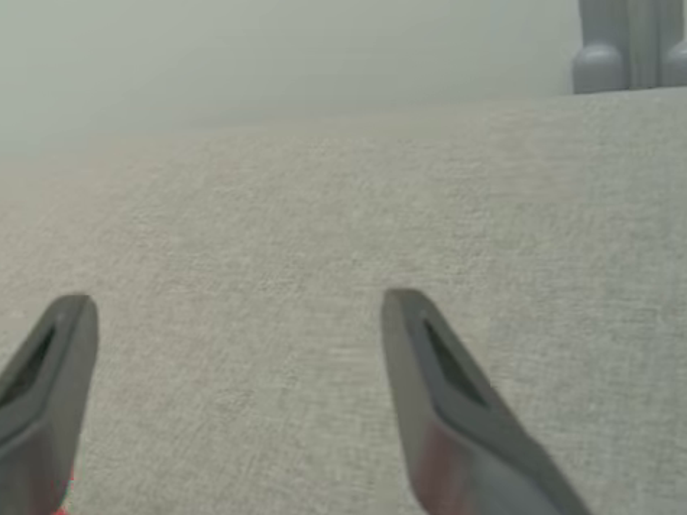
Along the optical axis, the spot at (x=266, y=158) is offset behind the spot at (x=632, y=428) by 0.195 m.
The segment joining the spot at (x=398, y=265) and the spot at (x=214, y=369) has a length of 0.088 m.
The camera sees the spot at (x=398, y=265) at a depth of 0.306 m.
Along the camera's viewing axis, the spot at (x=224, y=509) is 0.232 m out.
The estimated depth of the spot at (x=214, y=369) from the camera is 0.283 m.
The spot at (x=122, y=385) appears at a camera distance of 0.289 m.
Looking through the camera, the spot at (x=130, y=209) is about 0.413 m away.
